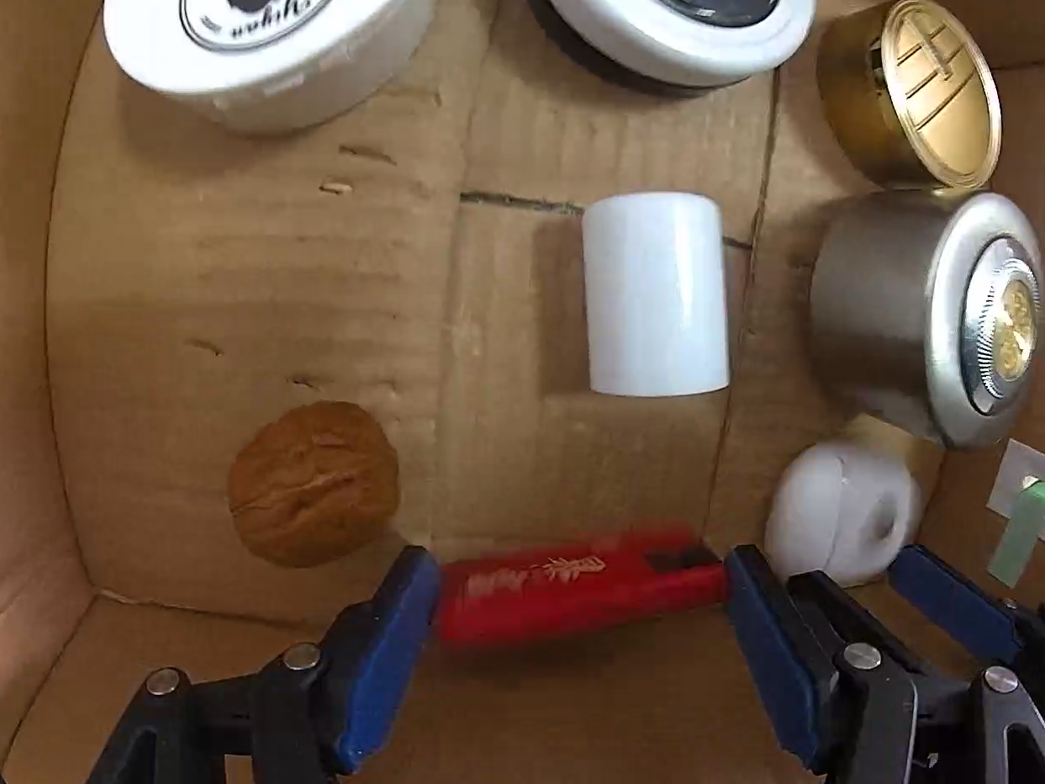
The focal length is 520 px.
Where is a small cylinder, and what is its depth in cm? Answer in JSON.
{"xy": [651, 248], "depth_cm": 10.0}
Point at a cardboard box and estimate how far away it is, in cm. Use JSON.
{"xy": [403, 267], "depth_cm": 10.8}
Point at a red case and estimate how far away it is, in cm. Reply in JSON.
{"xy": [604, 582], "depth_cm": 11.2}
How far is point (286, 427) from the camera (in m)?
0.093
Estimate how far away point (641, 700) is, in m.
0.124
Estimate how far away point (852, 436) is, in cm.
15.8
